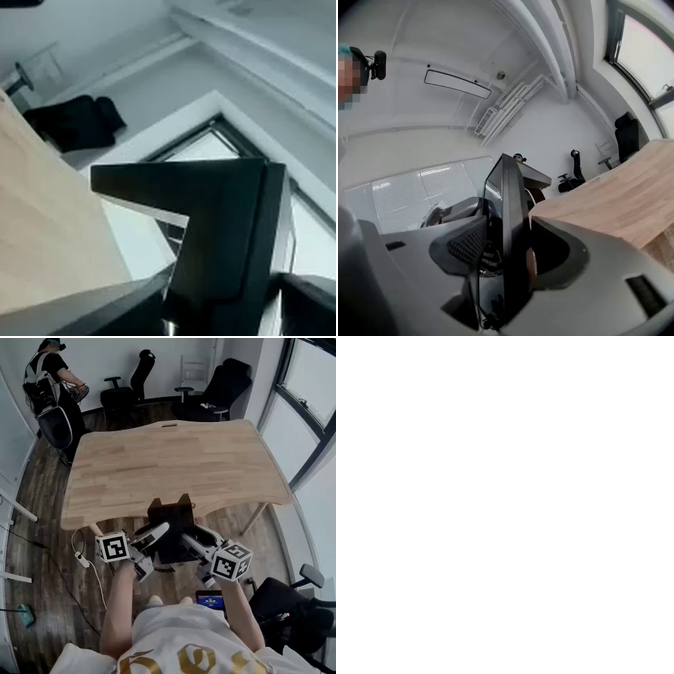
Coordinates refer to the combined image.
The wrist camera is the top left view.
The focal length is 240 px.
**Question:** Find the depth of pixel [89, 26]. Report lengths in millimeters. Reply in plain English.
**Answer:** From the viewpoint of this photo, pixel [89, 26] is 2157 millimeters away.

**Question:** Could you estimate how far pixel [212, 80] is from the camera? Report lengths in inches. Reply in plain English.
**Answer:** The camera sees pixel [212, 80] at a depth of 80.4 inches.

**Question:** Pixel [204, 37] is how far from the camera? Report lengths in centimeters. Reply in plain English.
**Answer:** Pixel [204, 37] lies at roughly 198.1 centimeters from the camera.

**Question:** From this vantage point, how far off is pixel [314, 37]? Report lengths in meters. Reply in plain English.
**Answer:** Looking through the camera, pixel [314, 37] is about 1.771 meters away.

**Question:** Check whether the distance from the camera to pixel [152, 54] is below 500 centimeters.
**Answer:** yes

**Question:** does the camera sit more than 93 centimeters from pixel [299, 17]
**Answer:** yes

